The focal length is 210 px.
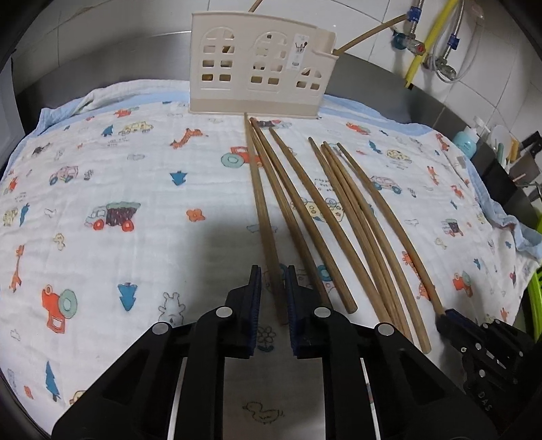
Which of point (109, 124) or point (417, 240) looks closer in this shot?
point (417, 240)

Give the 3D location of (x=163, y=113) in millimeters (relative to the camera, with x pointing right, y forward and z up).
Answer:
(-148, 227, 142)

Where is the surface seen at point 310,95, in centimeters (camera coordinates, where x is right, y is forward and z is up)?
(5.1, 25.2, 17.3)

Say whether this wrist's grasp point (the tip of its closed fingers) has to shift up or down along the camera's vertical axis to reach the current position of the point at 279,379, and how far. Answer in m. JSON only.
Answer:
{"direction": "down", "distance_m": 0.055}

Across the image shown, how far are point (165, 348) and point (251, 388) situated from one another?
2.61 inches

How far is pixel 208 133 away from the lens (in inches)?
8.30

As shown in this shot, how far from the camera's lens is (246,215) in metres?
0.154

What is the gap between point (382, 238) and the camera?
16.3 centimetres

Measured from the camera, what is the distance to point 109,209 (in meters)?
0.131

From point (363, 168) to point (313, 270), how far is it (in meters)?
0.156

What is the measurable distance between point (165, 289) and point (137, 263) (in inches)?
1.12

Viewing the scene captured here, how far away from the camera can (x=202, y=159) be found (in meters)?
0.183

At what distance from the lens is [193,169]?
0.174 metres

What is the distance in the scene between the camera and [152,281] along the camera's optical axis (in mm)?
110

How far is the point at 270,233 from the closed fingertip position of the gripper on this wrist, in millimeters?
30

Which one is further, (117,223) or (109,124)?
(109,124)

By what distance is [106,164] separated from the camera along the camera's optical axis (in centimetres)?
15.8

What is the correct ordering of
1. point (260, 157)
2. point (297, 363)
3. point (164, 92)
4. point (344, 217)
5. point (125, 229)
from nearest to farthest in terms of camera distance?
point (297, 363) < point (125, 229) < point (344, 217) < point (260, 157) < point (164, 92)

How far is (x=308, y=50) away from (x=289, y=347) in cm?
29.6

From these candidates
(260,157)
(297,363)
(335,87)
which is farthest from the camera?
(335,87)

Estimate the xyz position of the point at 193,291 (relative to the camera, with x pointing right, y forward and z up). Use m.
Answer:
(-0.048, 0.113, -0.044)

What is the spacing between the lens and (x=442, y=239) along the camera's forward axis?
0.186m

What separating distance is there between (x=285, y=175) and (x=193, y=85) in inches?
6.70

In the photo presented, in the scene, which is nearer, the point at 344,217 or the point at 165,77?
the point at 344,217

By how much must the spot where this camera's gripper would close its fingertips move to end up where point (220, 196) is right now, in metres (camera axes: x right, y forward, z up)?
(-0.042, 0.030, 0.052)

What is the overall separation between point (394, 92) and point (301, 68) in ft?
0.998

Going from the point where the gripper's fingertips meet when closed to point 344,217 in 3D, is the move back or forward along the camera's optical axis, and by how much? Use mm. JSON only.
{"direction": "forward", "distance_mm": 42}
